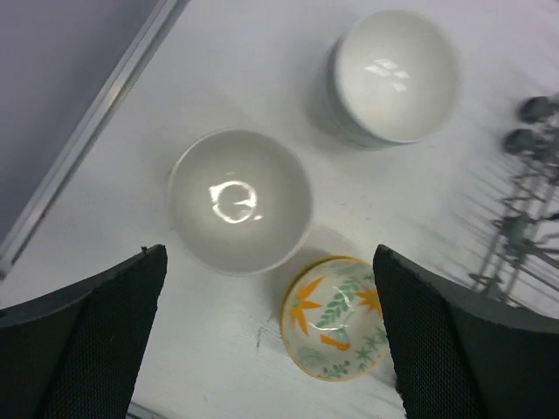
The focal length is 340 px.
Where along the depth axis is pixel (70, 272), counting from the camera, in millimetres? Close to 346 mm.
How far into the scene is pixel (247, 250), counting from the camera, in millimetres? Close to 323 mm.
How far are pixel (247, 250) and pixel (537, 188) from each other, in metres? They're about 0.388 m apart.
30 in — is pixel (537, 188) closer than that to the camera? yes
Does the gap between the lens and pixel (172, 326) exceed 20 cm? yes
